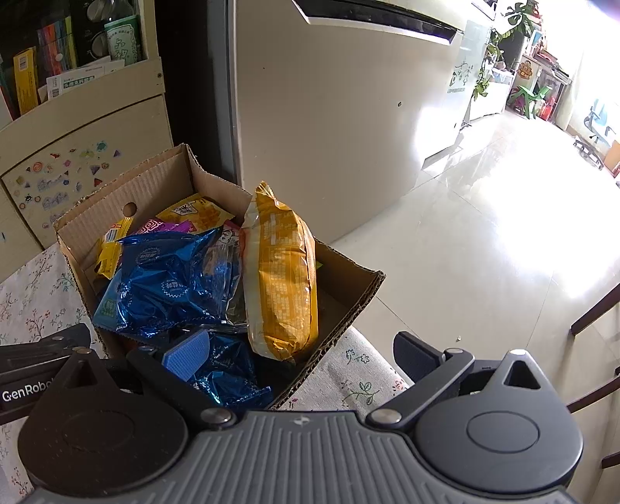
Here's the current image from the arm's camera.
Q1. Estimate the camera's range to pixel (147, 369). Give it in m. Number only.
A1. 0.074

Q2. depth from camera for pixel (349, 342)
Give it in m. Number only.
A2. 0.272

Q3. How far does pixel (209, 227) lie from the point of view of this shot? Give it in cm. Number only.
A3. 32.5

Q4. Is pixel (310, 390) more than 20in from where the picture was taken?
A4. No

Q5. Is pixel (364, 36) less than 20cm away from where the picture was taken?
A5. No

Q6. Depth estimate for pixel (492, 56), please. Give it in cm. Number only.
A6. 87.2

